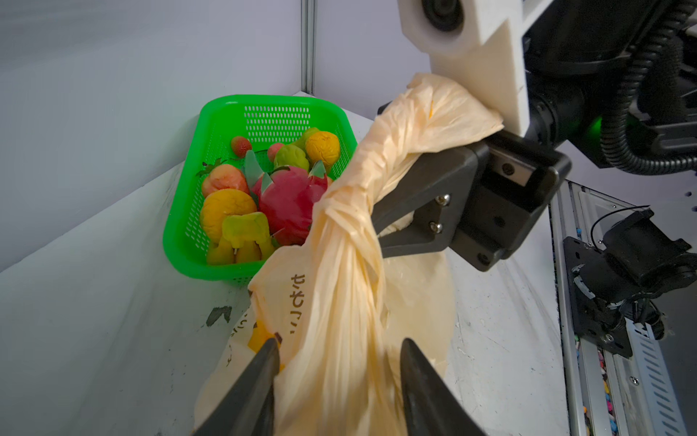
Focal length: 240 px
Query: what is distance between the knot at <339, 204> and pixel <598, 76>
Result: 0.190 m
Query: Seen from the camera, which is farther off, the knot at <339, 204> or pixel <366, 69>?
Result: pixel <366, 69>
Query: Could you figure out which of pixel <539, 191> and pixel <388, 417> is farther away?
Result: pixel <539, 191>
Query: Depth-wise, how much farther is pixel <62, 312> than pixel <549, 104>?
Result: 0.149 m
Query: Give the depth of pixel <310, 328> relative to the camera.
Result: 0.082 m
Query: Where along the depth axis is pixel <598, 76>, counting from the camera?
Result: 0.154 m
